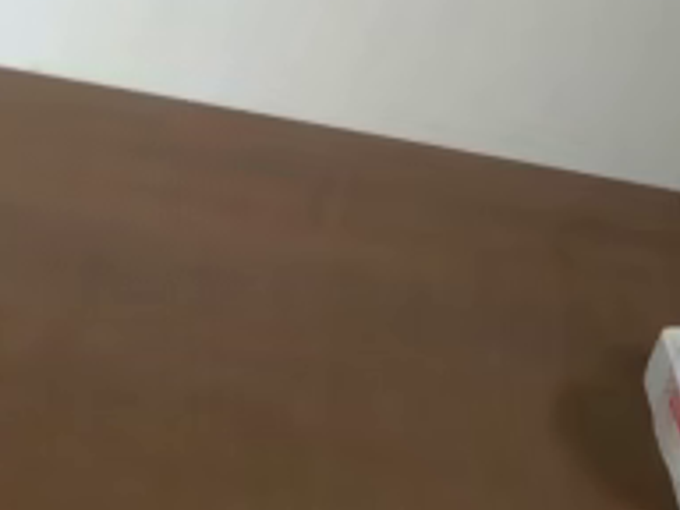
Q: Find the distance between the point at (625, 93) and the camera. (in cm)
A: ~63.1 cm
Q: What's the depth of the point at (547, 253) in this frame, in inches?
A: ~21.7 in
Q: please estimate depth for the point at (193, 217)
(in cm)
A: ~51.2 cm
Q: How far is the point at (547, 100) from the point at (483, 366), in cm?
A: ~22.5 cm
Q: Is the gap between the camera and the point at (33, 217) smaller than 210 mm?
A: no
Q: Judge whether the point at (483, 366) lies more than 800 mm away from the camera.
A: no
